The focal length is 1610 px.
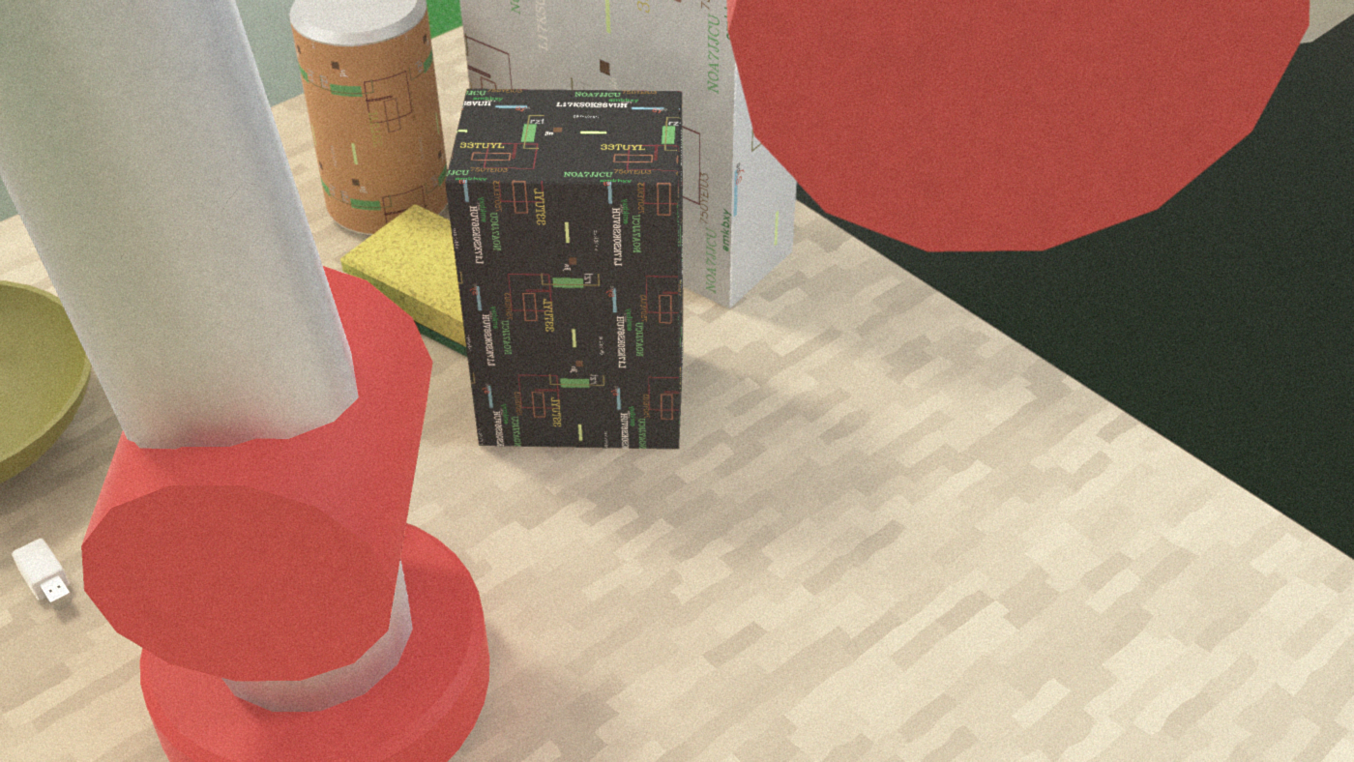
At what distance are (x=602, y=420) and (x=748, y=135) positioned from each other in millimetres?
148

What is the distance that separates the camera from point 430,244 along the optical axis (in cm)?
79.9

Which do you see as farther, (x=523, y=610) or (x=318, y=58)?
(x=318, y=58)

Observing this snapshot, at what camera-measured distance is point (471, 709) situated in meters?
0.609

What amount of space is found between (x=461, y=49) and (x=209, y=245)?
557 mm

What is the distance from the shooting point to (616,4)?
0.727 metres

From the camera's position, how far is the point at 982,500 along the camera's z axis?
70.6cm

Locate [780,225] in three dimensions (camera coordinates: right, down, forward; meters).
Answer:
(0.052, -0.078, 0.809)

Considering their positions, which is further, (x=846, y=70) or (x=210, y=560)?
(x=210, y=560)

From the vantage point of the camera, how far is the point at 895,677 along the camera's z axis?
2.090 feet

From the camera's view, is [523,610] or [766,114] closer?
[766,114]

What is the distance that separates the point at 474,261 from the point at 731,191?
14.8cm

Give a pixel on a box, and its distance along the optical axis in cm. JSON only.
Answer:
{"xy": [571, 265], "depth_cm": 65.7}

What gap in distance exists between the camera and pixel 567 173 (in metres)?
0.633

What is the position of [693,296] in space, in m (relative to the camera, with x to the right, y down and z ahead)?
(0.008, -0.042, 0.808)

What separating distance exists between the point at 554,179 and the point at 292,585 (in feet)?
0.660

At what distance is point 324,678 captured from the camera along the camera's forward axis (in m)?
0.575

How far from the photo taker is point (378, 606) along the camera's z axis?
518 millimetres
